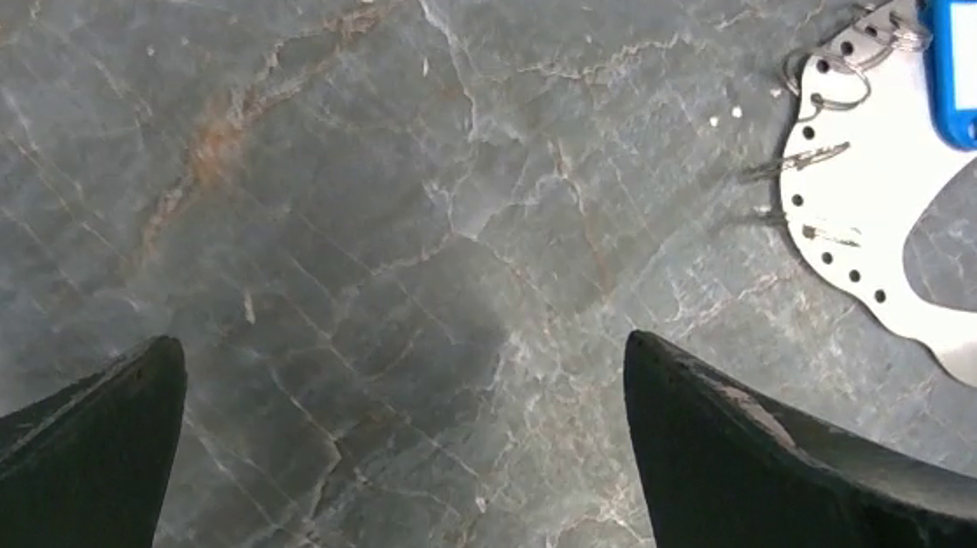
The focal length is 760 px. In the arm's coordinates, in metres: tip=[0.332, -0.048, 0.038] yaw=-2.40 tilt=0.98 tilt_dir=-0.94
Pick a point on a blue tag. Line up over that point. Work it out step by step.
Blue tag: at (963, 14)
Going straight down, the gripper lands at: (382, 348)
Offset right in the picture ≈ 0.163 m
Offset up in the picture ≈ 0.091 m
Picture right, in the arm's axes = (cos(yaw), sin(yaw)) = (cos(-2.40), sin(-2.40)) = (-0.737, -0.675)
Picture up, in the arm's axes = (-sin(yaw), cos(yaw)) = (0.675, -0.737)
Move = offset right × picture right + offset up × picture up = 0.163 × (-0.737, -0.675) + 0.091 × (0.675, -0.737) = (-0.059, -0.177) m
Target = tip + move = (0.332, -0.048) + (-0.059, -0.177) = (0.273, -0.225) m
Length of the move = √((-0.059)² + (-0.177)²) = 0.187 m
Lined up to begin with (within 0.02 m)? 0.187 ≥ 0.02, so no
